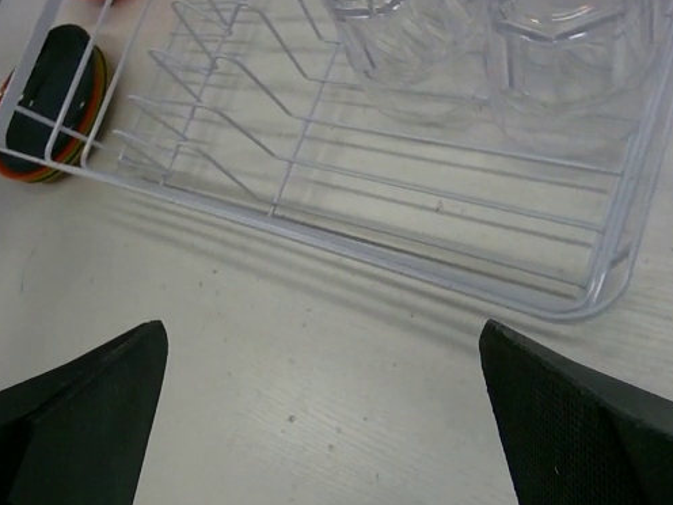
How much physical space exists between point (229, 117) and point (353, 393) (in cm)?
23.7

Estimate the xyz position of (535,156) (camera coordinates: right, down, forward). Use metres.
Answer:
(0.112, -0.054, 0.302)

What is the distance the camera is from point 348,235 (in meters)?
0.349

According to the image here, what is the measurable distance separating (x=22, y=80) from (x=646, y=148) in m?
0.402

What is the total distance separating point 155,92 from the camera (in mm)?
475

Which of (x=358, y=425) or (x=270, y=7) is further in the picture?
(x=270, y=7)

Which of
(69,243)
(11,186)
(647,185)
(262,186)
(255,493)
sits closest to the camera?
(647,185)

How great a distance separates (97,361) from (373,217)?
250 millimetres

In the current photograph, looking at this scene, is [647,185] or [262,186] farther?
[262,186]

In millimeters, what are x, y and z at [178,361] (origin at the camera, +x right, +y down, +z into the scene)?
(-116, 80, 386)

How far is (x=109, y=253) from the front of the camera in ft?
1.477

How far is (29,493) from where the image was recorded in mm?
79

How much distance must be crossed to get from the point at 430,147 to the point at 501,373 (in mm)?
224

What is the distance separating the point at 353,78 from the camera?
0.377 metres

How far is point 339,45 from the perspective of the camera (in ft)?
1.280

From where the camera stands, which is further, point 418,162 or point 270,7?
point 270,7

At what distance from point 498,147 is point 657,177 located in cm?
8.4

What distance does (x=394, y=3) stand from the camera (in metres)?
0.240

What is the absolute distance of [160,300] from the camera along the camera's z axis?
40.9 cm

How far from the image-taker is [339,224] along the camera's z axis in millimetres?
353

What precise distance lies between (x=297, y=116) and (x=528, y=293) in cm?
20.3

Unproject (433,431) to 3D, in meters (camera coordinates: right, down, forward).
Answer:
(0.053, 0.098, 0.294)

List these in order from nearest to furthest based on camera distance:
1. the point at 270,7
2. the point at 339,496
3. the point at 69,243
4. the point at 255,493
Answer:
the point at 339,496 < the point at 255,493 < the point at 270,7 < the point at 69,243
